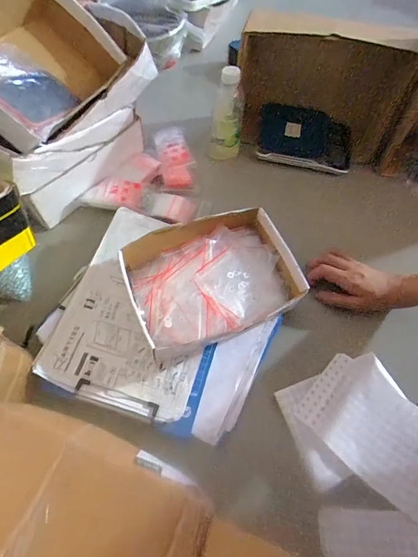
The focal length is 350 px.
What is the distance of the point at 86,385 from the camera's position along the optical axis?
46.6 centimetres

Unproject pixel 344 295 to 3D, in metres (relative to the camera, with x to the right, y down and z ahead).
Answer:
(0.213, 0.027, 0.545)

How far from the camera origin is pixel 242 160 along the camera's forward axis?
2.276ft

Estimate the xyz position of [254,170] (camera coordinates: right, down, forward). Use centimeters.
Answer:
(9.1, -21.7, 69.5)

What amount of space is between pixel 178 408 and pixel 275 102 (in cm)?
60.4

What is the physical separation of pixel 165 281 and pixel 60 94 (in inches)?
12.81

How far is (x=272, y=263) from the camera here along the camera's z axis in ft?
1.780

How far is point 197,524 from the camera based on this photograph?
0.325 m

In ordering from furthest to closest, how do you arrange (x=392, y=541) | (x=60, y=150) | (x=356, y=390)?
(x=60, y=150)
(x=356, y=390)
(x=392, y=541)

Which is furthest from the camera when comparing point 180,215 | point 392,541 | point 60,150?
point 180,215

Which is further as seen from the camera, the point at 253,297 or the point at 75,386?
the point at 253,297

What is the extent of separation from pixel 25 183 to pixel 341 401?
0.562 m

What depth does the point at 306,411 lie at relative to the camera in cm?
46.6

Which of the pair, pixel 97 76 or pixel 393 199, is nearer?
pixel 97 76

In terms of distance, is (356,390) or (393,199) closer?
(356,390)

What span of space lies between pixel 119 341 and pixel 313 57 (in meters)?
0.567

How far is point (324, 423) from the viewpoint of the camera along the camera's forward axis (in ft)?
1.503

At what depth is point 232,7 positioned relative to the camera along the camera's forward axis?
88.0 centimetres

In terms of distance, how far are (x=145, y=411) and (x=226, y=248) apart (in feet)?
0.858

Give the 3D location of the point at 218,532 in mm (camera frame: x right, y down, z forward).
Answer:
(9, 234, 320)

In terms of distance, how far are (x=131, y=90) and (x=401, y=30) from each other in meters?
1.306

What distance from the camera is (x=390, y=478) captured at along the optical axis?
1.394 feet

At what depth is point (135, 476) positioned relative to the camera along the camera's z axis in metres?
0.345
